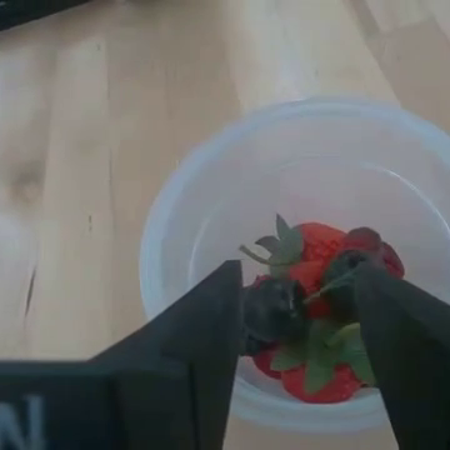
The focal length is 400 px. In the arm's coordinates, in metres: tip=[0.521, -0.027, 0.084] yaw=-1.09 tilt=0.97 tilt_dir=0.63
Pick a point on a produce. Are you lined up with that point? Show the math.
Produce: at (316, 255)
Going straight down, the gripper lands at: (314, 333)
Error right in the image ≈ 0.002 m
Error up in the image ≈ 0.034 m
Image right, in the arm's axes = (cos(yaw), sin(yaw)) = (cos(-1.09), sin(-1.09)) = (0.462, -0.887)
Image up, in the arm's axes = (-sin(yaw), cos(yaw)) = (0.887, 0.462)
Move = error right · image right + error up · image up = 0.002 · (0.462, -0.887) + 0.034 · (0.887, 0.462) = (0.031, 0.014) m
Target = tip + move = (0.521, -0.027) + (0.031, 0.014) = (0.552, -0.013) m
Length of the move = √(0.031² + 0.014²) = 0.034 m
Lined up (within 0.02 m)? 0.034 ≥ 0.02, so no
